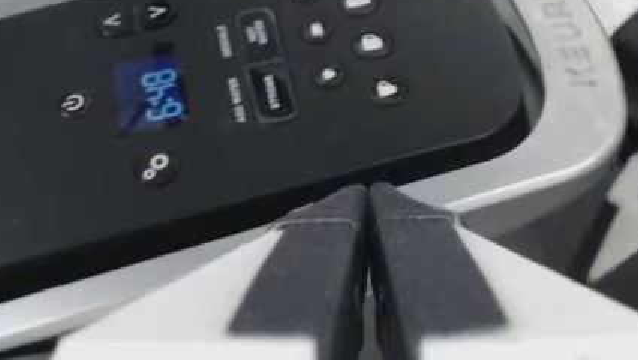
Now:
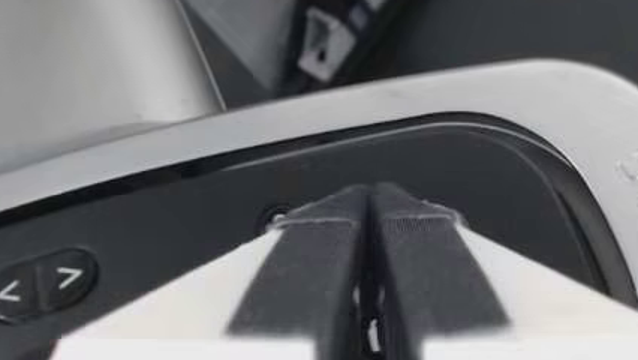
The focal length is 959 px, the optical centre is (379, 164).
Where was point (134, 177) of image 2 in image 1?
out of view
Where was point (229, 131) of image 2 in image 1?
out of view
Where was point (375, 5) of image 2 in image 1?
hidden
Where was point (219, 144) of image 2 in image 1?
out of view
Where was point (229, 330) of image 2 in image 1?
on the gripper
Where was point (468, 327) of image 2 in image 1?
on the gripper
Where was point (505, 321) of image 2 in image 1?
on the gripper
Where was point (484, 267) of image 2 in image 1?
on the gripper
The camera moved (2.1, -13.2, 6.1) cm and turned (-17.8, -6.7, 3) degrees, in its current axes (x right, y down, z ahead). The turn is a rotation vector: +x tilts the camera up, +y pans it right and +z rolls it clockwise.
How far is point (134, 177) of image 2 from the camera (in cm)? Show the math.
Match in image 1: out of view, so can't triangulate
Depth ≈ 17.7 cm
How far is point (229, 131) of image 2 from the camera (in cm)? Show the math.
Match in image 1: out of view, so can't triangulate
Depth ≈ 17.8 cm
